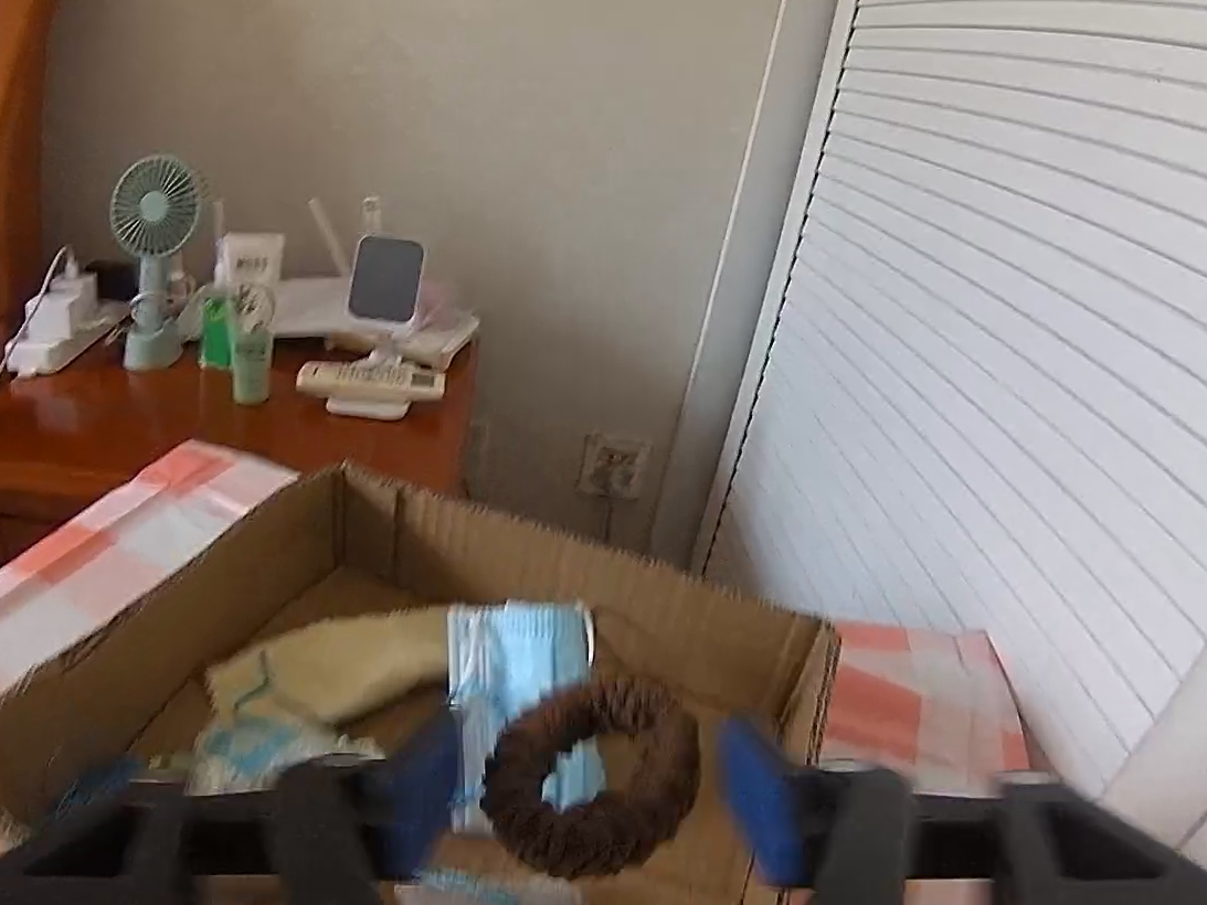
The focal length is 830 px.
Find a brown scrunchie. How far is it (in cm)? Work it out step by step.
Position in the image: (609, 833)
Edges: (484, 791), (699, 767)
Apparent span = sqrt((699 - 484)**2 + (791 - 767)**2) = 216 px
True span ~ 3.8 cm
Depth = focal length * true span / apparent span = 830 * 3.8 / 216 = 14.6 cm
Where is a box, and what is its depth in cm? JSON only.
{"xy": [338, 544], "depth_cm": 40.8}
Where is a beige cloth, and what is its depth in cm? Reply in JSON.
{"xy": [338, 669], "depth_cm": 33.0}
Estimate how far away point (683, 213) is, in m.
0.915
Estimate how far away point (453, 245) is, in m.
0.915
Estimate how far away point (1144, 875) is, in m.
0.064
